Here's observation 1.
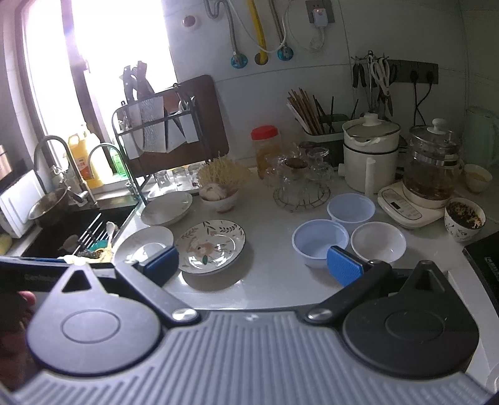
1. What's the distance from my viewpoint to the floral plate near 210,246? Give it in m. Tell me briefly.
Maybe 0.555 m.
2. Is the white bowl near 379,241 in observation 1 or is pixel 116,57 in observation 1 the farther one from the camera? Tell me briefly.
Looks like pixel 116,57 in observation 1.
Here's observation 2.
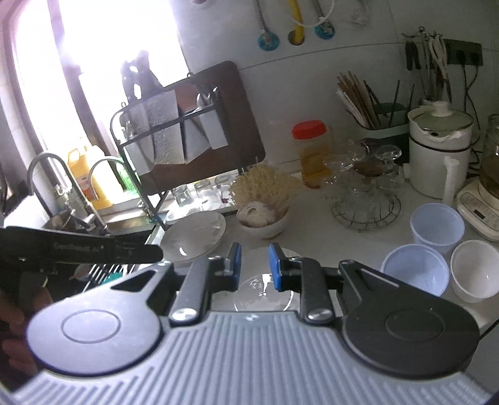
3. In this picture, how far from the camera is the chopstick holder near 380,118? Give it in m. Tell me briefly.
Looks like 0.534 m.
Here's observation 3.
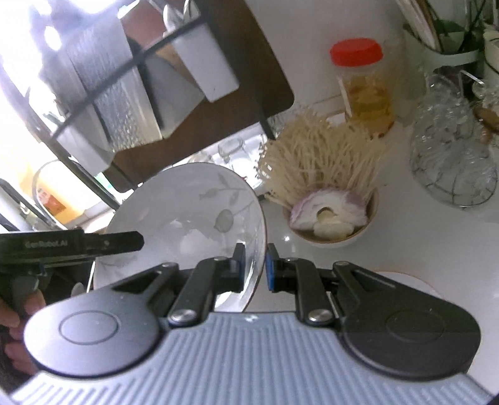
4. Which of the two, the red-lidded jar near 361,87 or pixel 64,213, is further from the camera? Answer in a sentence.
I'd go with pixel 64,213.
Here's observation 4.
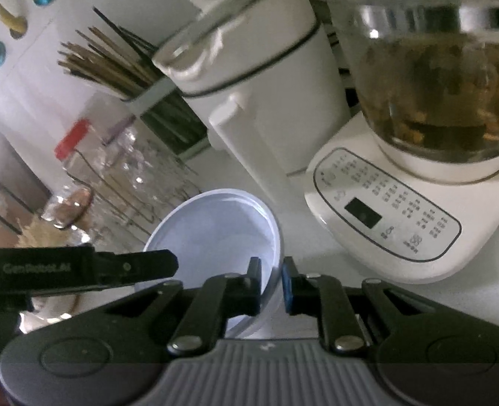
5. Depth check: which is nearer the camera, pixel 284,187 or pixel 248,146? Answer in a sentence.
The closer one is pixel 248,146.
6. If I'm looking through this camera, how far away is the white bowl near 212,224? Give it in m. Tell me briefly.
Roughly 0.205 m.
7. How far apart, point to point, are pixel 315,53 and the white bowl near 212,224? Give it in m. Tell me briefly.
Around 0.176 m.
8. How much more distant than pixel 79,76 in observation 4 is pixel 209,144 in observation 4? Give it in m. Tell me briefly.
Approximately 0.126 m.
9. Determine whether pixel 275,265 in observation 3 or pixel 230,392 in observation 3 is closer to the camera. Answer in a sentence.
I'd say pixel 230,392 in observation 3.
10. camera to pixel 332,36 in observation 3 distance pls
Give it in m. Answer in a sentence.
I'd estimate 0.319 m.
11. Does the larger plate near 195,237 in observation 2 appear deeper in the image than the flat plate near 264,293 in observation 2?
Yes.
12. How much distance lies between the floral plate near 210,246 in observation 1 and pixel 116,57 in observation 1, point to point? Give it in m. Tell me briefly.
Straight line: 0.904 m.
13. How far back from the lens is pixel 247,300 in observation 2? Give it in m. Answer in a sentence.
I'd estimate 0.383 m.
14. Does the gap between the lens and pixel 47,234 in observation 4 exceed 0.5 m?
No.
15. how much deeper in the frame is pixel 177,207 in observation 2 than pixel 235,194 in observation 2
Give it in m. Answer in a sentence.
Pixel 177,207 in observation 2 is farther by 0.198 m.
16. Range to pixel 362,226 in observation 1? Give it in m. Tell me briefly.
Depth: 0.453 m.
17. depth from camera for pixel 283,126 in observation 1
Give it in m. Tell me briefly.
Depth: 0.800 m.
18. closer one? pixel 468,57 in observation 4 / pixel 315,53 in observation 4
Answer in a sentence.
That's pixel 468,57 in observation 4.
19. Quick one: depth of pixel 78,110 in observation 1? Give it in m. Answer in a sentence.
The depth is 0.900 m.
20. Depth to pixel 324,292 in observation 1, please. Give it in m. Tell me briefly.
Approximately 0.396 m.
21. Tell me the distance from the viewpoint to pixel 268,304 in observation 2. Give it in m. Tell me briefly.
0.364 m from the camera.
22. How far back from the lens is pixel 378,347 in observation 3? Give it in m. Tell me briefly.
0.040 m.
